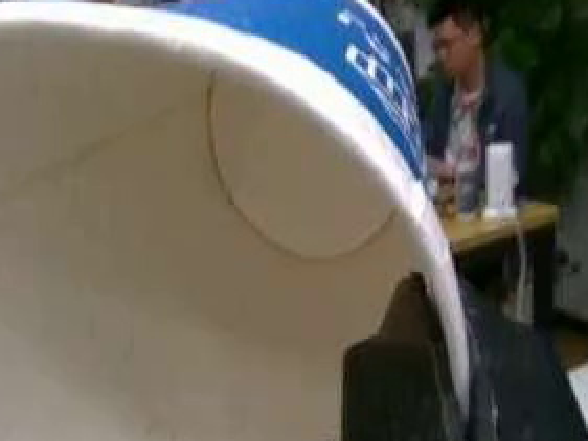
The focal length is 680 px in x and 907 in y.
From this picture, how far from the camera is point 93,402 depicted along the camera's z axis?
0.174 meters

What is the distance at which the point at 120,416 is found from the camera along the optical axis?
0.577 feet

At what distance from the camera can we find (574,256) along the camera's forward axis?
3085mm

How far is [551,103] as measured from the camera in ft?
8.608

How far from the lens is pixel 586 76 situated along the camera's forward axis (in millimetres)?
2602

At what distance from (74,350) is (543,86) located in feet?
8.938

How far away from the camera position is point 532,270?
1943 mm

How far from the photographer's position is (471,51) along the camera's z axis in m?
2.434

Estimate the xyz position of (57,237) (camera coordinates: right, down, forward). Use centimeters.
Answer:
(-5.5, 0.3, 16.4)

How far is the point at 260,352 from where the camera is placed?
0.181 metres

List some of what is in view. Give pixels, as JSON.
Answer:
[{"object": "cup", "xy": [118, 285]}]

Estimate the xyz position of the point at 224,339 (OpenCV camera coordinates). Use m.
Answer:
(-0.018, 0.024, 0.182)
